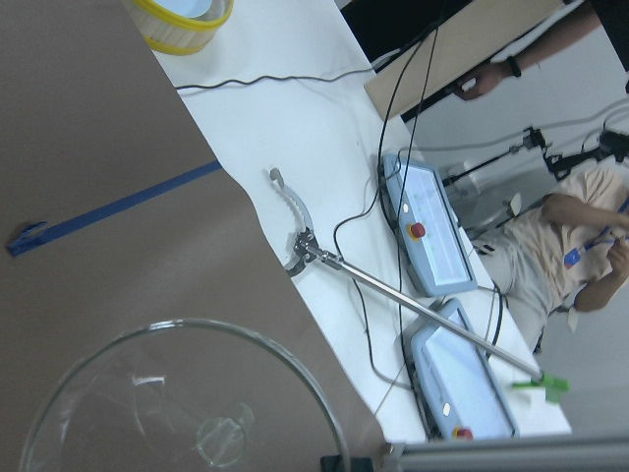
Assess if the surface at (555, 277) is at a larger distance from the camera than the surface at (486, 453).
yes
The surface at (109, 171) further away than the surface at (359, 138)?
no
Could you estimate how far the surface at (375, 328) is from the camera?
Estimated at 74.1 centimetres.
